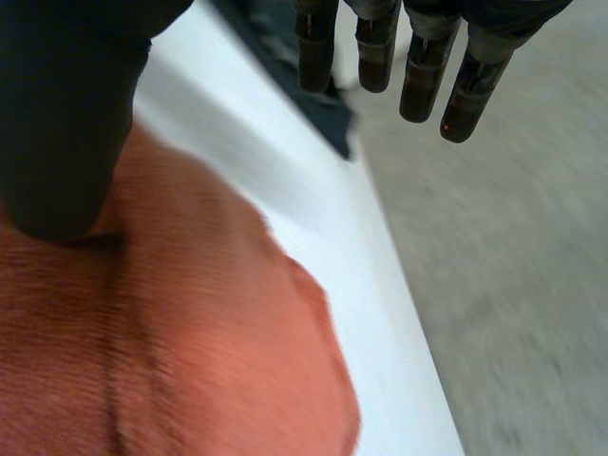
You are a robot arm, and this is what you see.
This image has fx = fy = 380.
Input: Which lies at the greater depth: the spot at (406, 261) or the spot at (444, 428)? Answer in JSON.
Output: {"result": "spot at (406, 261)"}
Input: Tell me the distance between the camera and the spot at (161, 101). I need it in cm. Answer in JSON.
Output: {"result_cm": 30.6}
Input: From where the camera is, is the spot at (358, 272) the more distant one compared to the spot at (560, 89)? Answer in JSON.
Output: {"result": false}
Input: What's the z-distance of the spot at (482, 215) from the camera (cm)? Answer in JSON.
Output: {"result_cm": 65.6}
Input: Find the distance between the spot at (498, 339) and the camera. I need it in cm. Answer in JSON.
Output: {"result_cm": 58.2}
